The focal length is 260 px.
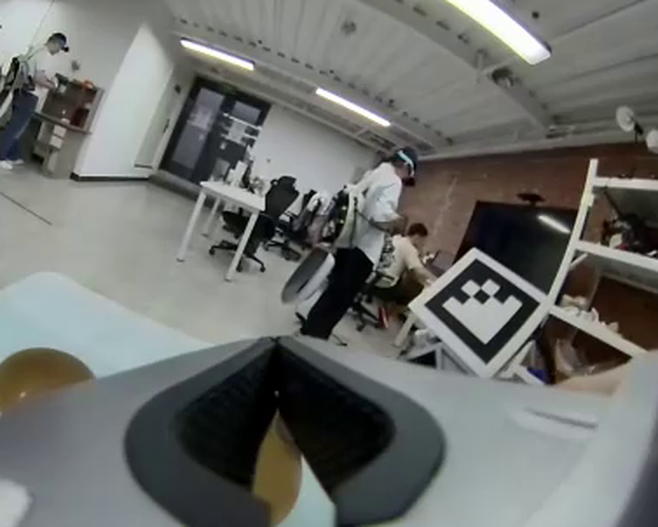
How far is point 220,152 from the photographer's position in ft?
13.347

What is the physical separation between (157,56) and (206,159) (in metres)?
1.955

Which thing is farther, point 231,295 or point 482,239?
point 482,239

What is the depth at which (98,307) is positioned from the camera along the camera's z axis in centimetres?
36.1

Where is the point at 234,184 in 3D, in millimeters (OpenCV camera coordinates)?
(-1174, -994, 3056)

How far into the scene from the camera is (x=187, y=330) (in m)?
1.432

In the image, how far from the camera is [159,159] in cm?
410.2

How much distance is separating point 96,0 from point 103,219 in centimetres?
338.7

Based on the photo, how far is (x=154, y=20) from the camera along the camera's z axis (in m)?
2.143

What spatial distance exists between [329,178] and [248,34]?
9.201ft

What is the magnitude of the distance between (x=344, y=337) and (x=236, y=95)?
425.9 centimetres

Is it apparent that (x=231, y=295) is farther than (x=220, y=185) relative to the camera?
No

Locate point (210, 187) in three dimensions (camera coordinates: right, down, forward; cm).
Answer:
(-103.8, -65.9, 208.8)

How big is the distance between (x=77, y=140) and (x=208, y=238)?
2.229 m

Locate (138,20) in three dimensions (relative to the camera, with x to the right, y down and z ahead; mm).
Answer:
(-2378, -3181, 1937)

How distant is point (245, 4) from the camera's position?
209.6 cm

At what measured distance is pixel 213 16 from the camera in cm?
241.7

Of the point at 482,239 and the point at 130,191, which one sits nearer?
the point at 482,239

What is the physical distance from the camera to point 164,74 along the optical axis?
10.265 feet

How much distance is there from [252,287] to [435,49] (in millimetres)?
3066

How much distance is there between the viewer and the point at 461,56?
1904 millimetres
